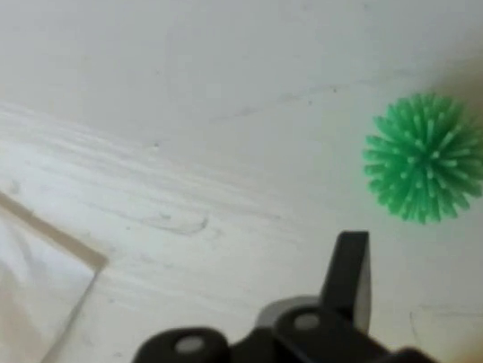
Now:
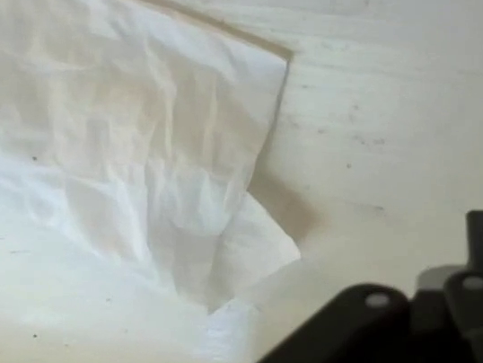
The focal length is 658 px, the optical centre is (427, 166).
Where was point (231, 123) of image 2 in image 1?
[5, 331]
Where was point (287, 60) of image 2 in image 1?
[96, 269]
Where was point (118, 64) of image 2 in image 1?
out of view
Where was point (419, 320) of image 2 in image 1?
on the gripper
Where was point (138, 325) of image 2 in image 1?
out of view
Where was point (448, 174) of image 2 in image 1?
out of view
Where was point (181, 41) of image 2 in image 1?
out of view
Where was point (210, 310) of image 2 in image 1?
out of view
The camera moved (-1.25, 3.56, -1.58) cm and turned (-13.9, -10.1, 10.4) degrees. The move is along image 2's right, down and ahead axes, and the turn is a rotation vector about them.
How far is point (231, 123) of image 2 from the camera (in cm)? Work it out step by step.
In image 1: (5, 331)
Lens distortion: small
With the camera's turn undone = (5, 331) rotated by (13.9, 10.1, -10.4) degrees = (184, 216)
Disparity in y = 216 - 123 = 93 px
Pixels from centre = 216 - 166 = 50 px
Depth = (focal length · move down - pixels from centre · move ahead) / disparity = (658 · 3.56 - 50 · (-1.58)) / 93 = (2342.48 - (-79)) / 93 = 2421.48 / 93 = 26.0 cm
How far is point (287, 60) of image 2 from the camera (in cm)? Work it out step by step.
In image 1: (96, 269)
Lens distortion: small
With the camera's turn undone = (96, 269) rotated by (13.9, 10.1, -10.4) degrees = (243, 151)
Disparity in y = 151 - 60 = 91 px
Pixels from centre = 151 - 166 = -15 px
Depth = (focal length · move down - pixels from centre · move ahead) / disparity = (658 · 3.56 - (-15) · (-1.58)) / 91 = (2342.48 - 23.7) / 91 = 2318.78 / 91 = 25.5 cm
